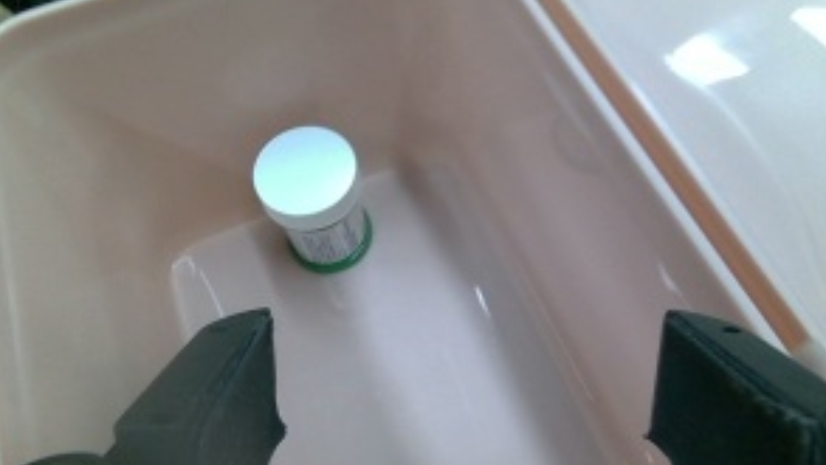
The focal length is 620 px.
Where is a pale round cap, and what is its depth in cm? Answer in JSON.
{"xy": [305, 167], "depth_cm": 23.2}
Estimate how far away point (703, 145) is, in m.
0.295
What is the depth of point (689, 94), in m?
0.307
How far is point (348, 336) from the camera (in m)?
0.268
